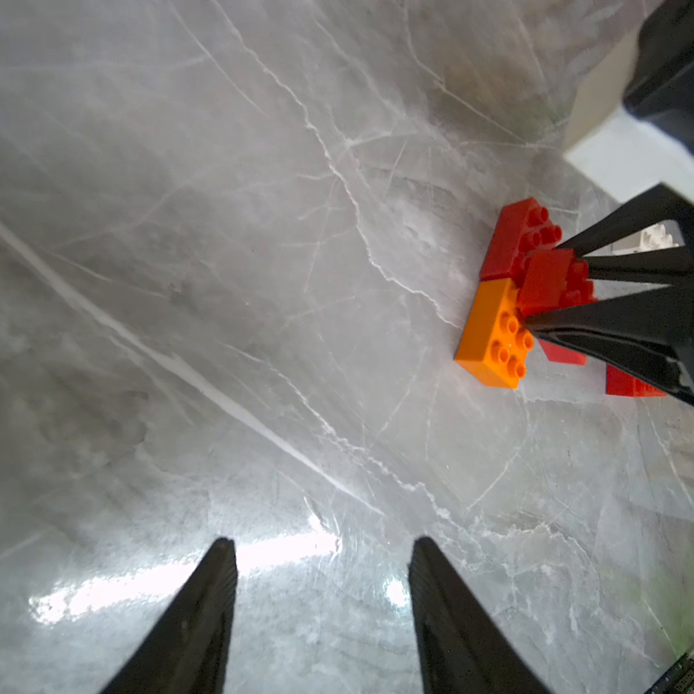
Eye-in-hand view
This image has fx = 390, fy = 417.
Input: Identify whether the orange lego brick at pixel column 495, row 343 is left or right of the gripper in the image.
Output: Right
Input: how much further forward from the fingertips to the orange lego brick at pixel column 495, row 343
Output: ~11.9 cm
